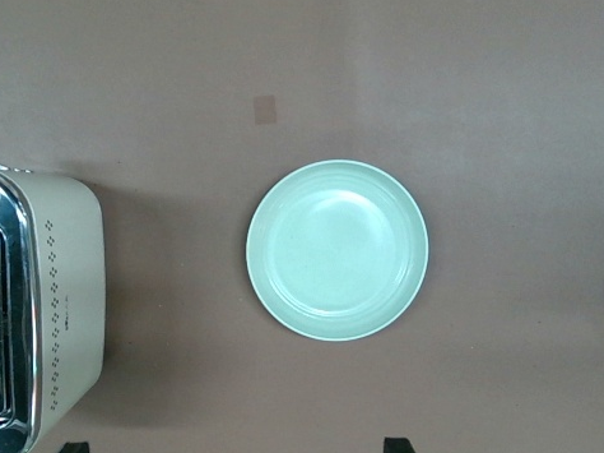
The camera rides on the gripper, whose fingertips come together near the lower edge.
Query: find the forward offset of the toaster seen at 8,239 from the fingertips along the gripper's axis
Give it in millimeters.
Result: 220 mm
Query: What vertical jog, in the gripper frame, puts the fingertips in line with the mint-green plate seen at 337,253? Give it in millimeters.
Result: up 40 mm
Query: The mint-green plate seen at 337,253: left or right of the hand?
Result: right
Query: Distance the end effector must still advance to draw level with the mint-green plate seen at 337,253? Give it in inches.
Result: 15.6 in
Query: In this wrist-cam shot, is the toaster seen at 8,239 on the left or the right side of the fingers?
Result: left
